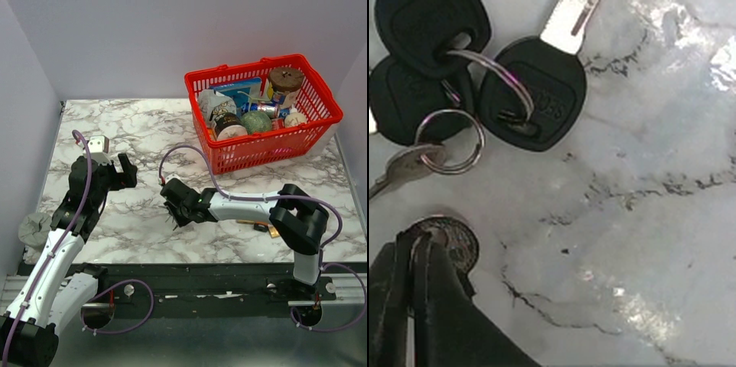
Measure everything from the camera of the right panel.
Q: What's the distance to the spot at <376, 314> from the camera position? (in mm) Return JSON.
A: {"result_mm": 95}
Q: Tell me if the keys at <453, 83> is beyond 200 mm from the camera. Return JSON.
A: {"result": false}
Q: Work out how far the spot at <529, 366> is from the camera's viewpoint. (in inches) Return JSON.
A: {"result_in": 3.2}
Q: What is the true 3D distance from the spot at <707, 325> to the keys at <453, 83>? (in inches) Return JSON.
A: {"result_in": 3.5}
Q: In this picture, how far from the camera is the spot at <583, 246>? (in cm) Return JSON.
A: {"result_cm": 15.8}
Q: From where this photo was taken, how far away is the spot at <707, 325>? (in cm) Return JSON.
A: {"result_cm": 16.8}
